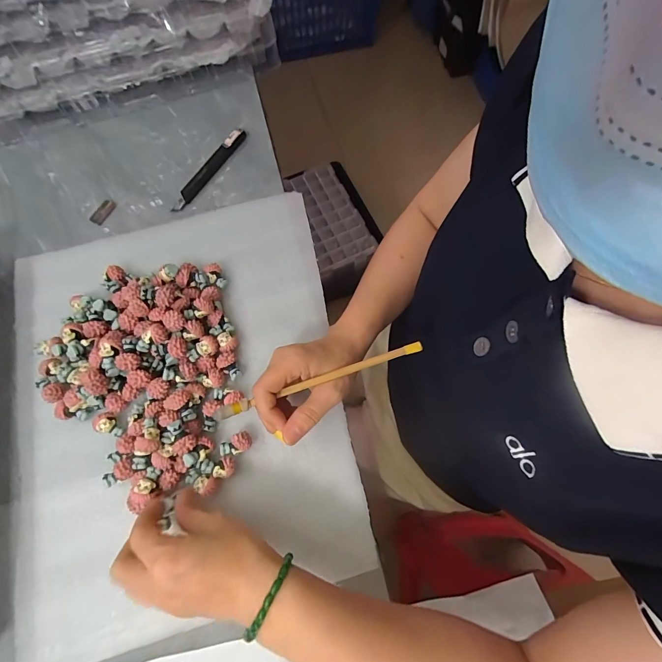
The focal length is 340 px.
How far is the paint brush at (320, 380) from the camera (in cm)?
28.3
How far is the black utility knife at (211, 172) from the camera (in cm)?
41.8
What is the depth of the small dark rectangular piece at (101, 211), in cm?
40.3
